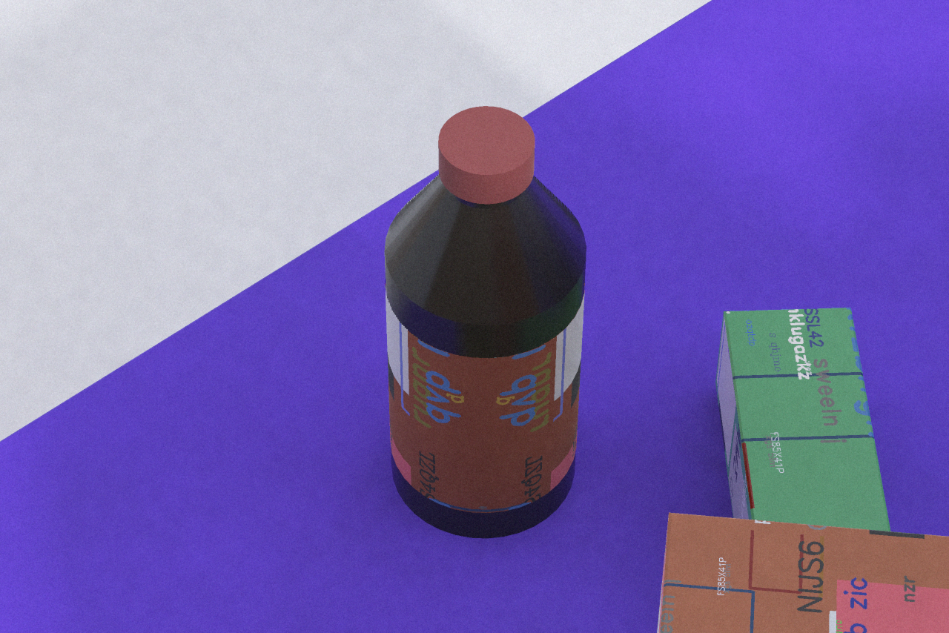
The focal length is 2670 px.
The bottle at [484, 334] has a depth from the camera of 85 cm.
The camera depth at point [554, 411] is 89 cm.
Looking at point [10, 136] and point [910, 524], the camera sits closer to point [910, 524].
Seen from the camera, point [592, 271] lies at a depth of 101 cm.
Judging by eye, point [624, 230] is 103 cm from the camera.
Point [755, 179] sits 104 cm from the camera.
The straight-line distance between point [375, 303] and the bottle at [484, 334] is 16 cm.
The camera is separated from point [375, 303] by 100 cm.
